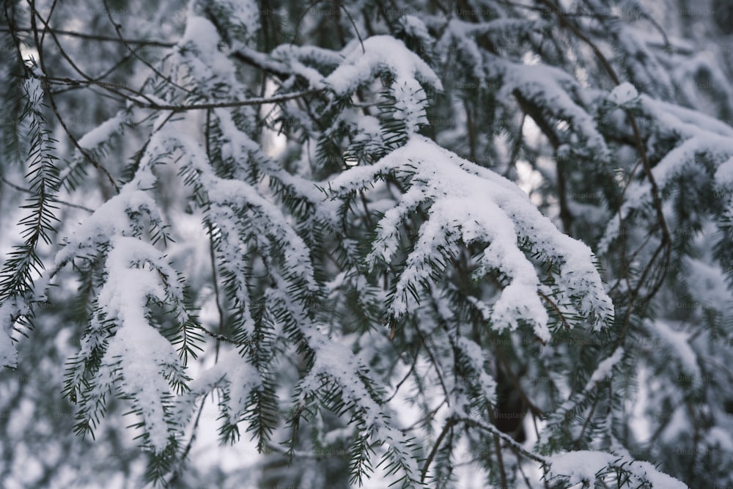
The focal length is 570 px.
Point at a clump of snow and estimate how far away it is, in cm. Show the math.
Position in the image: (471, 222)
Opposite edges: (355, 167), (612, 310)
Apparent size = sqrt((612 - 355)^2 + (310 - 167)^2) = 294 px
True size ≈ 32.0 cm
Distance = focal length * true size / apparent size = 570 * 32.0 / 294 = 62.0 cm
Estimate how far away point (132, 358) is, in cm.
58.4
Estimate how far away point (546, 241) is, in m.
0.62
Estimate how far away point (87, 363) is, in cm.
65.4
